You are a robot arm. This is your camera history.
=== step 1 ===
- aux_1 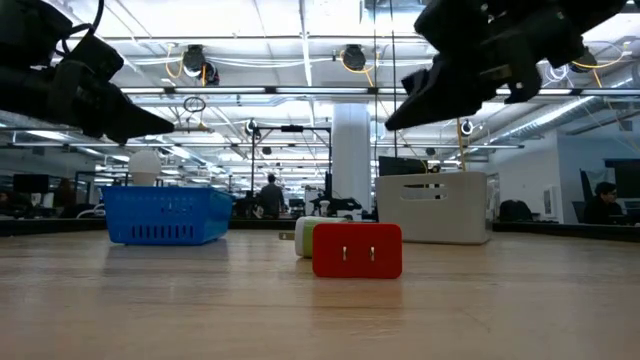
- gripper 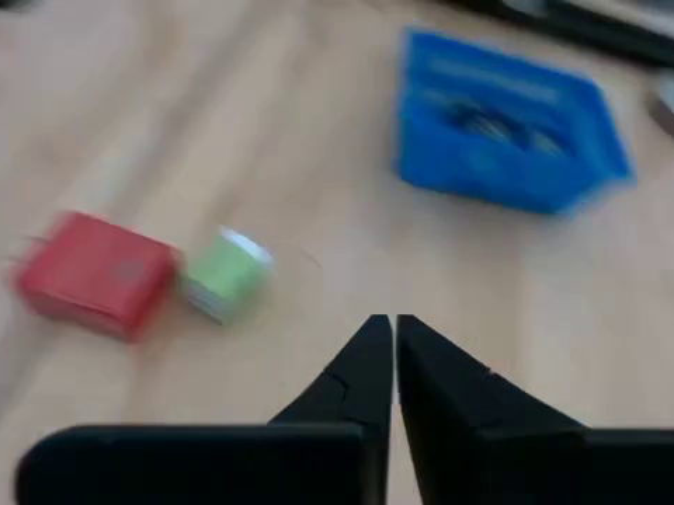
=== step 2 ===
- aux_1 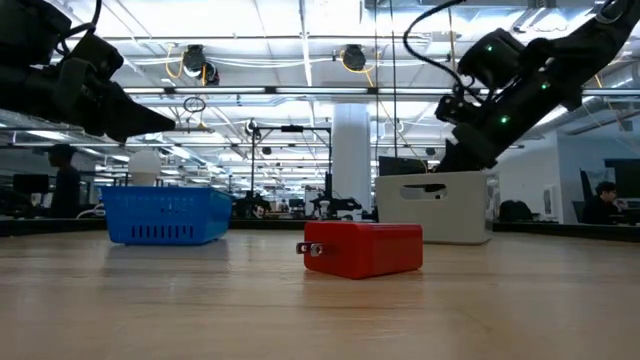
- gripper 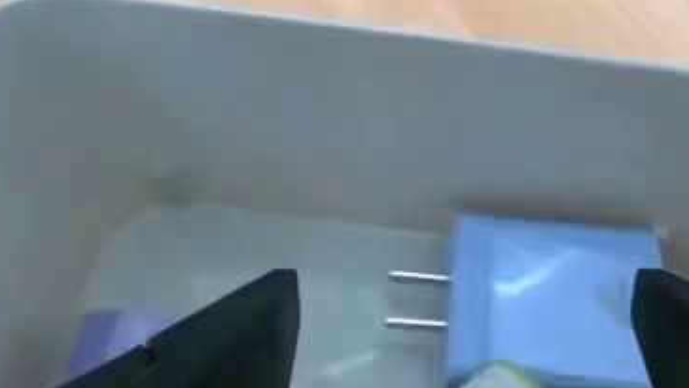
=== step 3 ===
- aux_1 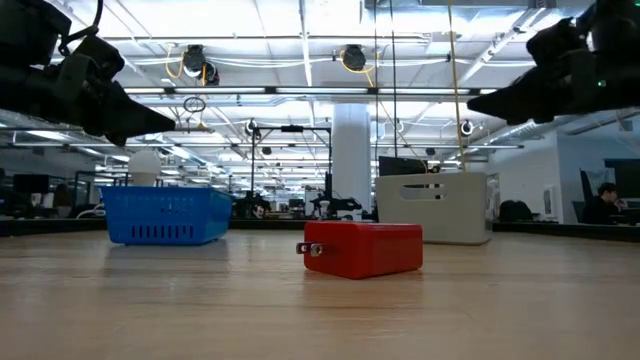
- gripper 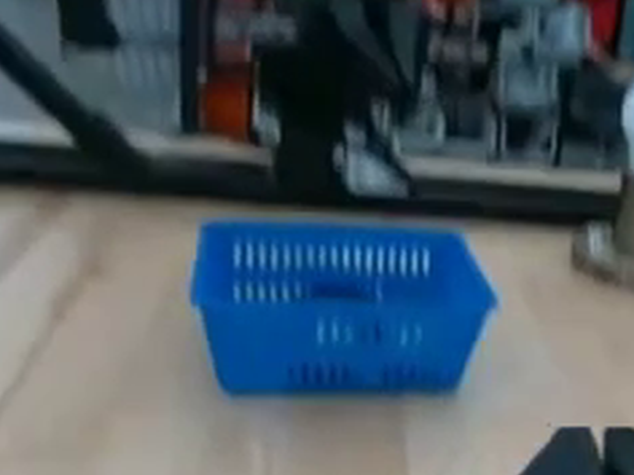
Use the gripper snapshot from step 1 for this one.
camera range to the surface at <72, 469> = 3.5 cm
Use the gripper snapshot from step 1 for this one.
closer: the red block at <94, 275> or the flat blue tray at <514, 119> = the red block
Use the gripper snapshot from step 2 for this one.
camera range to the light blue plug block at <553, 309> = 15.2 cm
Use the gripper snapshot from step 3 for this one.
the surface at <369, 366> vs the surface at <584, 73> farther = the surface at <584, 73>
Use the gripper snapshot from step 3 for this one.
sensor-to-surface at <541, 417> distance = 44.6 cm
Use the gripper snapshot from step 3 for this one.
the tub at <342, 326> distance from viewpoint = 44.0 cm
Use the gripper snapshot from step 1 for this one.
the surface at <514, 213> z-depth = 32.2 cm
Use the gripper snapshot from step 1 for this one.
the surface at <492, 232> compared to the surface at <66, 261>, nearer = the surface at <66, 261>
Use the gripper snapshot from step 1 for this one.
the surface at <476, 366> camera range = 7.5 cm
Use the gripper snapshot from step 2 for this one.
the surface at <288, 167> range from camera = 17.7 cm
